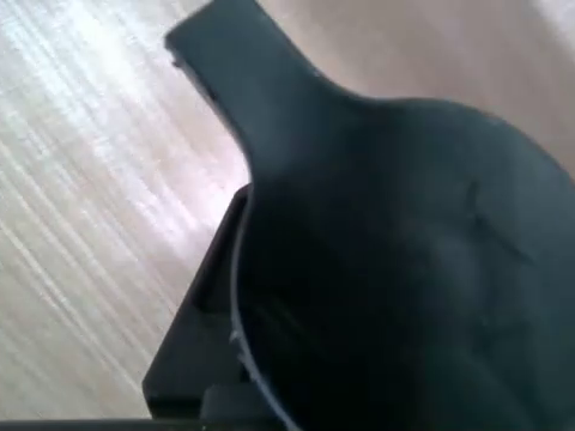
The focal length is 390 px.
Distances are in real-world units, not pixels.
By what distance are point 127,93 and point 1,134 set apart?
0.064m

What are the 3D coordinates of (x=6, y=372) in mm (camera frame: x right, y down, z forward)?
(-129, 73, 180)

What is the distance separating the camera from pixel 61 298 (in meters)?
0.192

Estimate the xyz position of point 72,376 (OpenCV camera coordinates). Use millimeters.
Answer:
(-103, 78, 188)

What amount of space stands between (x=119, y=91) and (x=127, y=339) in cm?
13.3

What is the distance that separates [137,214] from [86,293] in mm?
46

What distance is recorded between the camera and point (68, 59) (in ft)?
0.688

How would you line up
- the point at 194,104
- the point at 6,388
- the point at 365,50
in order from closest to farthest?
the point at 6,388, the point at 194,104, the point at 365,50

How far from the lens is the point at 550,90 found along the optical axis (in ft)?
1.110

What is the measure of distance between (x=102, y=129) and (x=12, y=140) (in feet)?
0.137

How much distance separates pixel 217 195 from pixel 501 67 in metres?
0.264

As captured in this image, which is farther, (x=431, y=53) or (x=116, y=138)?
(x=431, y=53)

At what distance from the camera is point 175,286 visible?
0.690ft

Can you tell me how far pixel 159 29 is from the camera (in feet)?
0.750

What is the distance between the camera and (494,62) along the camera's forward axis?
1.056 feet

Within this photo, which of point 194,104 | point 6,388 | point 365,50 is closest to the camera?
point 6,388

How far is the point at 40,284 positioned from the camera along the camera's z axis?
190 millimetres

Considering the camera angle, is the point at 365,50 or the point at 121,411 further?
the point at 365,50

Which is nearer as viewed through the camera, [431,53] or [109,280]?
[109,280]

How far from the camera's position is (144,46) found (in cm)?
22.5

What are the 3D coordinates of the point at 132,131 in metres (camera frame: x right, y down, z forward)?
(-0.085, -0.046, 0.215)

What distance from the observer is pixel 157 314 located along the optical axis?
0.673 ft

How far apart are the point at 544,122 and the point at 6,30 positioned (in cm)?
38.5
